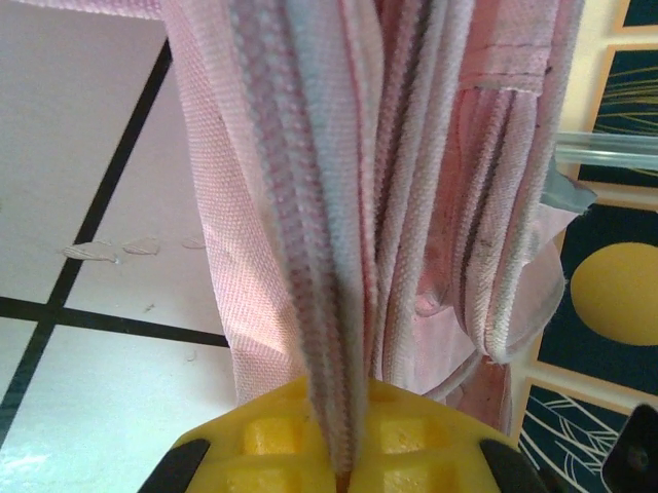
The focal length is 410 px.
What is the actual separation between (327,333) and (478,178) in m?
0.060

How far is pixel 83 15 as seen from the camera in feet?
0.272

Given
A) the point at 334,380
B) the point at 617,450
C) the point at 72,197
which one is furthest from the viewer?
the point at 617,450

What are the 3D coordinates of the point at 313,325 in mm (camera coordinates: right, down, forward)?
(-2, 12, 66)

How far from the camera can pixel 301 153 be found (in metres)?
0.058

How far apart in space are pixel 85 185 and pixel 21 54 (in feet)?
0.088

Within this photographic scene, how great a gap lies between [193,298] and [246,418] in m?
0.063

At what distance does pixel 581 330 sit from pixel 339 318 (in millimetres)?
780

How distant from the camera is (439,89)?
0.080 metres

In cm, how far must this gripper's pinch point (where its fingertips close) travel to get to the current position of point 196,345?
5.8

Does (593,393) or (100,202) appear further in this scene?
(593,393)

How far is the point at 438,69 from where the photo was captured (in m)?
0.079

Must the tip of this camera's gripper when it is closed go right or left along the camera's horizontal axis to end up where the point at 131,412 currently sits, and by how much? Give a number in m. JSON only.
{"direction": "left", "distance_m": 0.057}

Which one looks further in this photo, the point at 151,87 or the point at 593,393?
the point at 593,393

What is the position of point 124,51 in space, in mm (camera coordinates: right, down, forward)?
(-46, -45, 92)

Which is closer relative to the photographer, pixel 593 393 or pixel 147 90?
pixel 147 90

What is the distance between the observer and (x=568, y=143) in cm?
77.4

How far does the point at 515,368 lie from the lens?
717 mm

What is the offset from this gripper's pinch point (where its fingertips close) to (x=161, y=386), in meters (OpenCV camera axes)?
(-0.051, 0.007, 0.028)

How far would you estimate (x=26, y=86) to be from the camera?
0.253ft

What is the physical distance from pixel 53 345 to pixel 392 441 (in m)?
0.077

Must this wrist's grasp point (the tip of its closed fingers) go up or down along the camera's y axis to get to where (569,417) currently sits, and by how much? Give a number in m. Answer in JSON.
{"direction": "down", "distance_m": 0.246}

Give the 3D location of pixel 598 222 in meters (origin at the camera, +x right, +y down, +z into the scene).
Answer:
(0.497, -0.049, 0.736)

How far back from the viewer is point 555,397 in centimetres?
68.4

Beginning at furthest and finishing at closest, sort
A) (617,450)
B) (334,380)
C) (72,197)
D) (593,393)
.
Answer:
(593,393), (617,450), (72,197), (334,380)

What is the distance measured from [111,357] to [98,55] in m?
0.073

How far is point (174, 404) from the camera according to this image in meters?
0.128
